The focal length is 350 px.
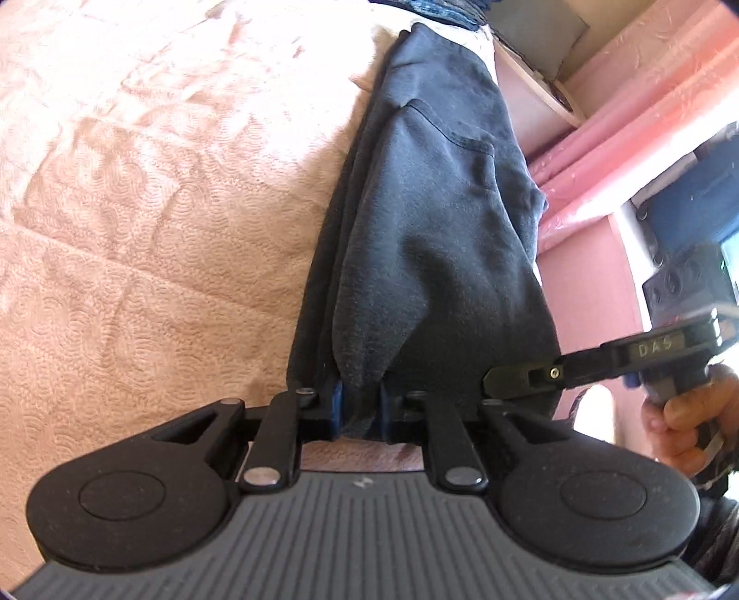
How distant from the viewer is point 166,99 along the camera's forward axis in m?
0.23

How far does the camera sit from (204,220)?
20.5 cm

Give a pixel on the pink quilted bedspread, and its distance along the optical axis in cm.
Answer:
(139, 194), 19.2 cm

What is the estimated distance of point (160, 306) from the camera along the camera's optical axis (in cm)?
17.2

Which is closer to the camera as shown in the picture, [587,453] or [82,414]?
[587,453]

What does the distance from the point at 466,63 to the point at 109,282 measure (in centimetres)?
55.9

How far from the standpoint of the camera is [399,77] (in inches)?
13.87

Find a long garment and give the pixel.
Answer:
[430,240]

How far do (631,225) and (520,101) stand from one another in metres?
0.58

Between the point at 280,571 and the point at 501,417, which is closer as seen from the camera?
the point at 280,571

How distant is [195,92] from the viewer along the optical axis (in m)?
0.25

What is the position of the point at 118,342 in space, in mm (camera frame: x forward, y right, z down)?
(152, -136, 23)

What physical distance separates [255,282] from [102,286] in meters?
0.10

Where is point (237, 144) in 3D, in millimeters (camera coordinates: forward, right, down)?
(240, -103, -124)

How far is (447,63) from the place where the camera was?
0.43 m

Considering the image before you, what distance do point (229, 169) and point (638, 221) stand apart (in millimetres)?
1424

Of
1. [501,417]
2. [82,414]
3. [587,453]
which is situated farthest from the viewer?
[82,414]

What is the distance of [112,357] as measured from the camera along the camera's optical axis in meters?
0.15

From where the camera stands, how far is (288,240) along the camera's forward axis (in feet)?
0.74
